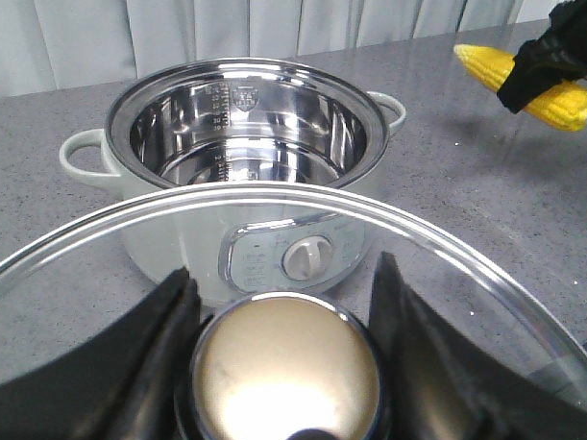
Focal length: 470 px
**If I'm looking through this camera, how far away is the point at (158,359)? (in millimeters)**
around 88 millimeters

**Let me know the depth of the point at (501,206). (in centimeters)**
around 54.2 centimeters

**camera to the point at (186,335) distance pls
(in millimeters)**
around 103 millimeters

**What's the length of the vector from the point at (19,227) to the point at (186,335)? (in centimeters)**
around 44.6 centimeters

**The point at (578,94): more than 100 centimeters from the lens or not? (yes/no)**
no

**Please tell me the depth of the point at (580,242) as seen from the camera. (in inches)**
around 19.8 inches

